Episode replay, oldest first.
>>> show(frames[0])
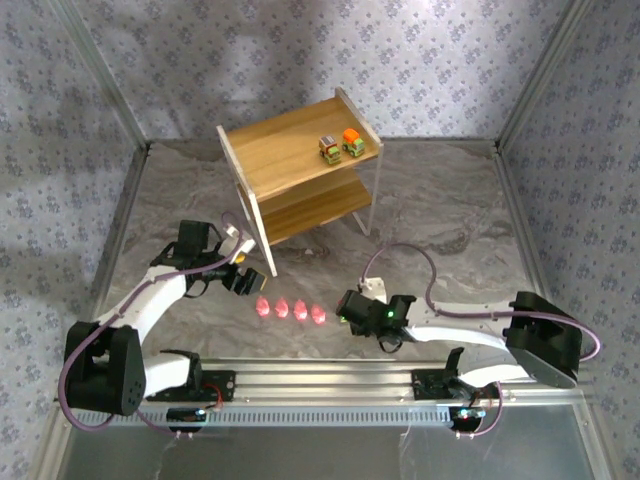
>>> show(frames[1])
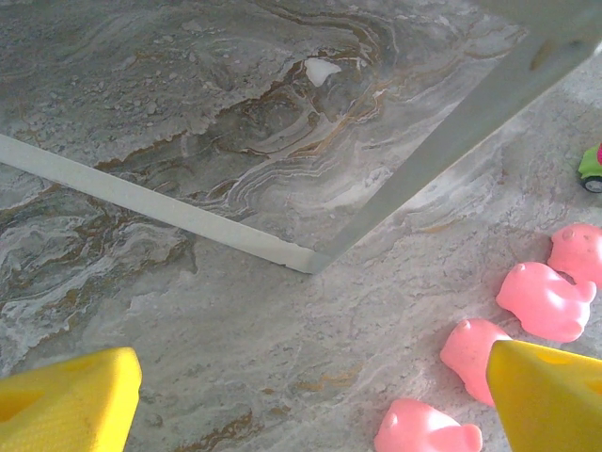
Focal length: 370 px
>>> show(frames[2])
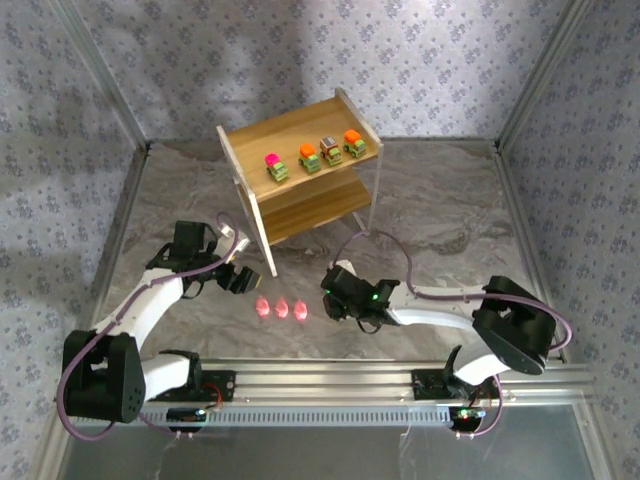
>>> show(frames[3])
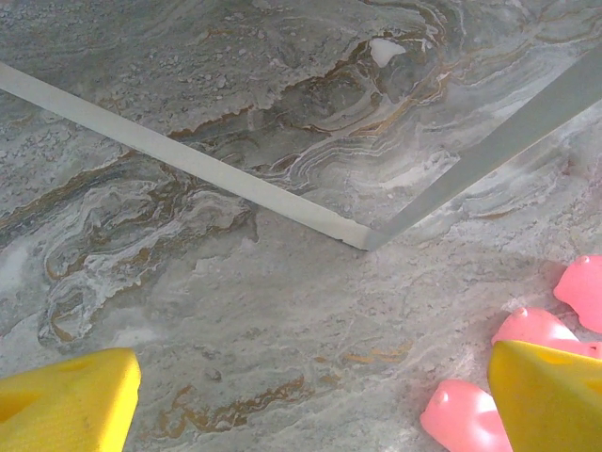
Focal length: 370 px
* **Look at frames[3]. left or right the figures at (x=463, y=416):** Right
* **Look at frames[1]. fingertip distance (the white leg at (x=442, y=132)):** 0.063 m
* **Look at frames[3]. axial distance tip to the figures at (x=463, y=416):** 0.031 m
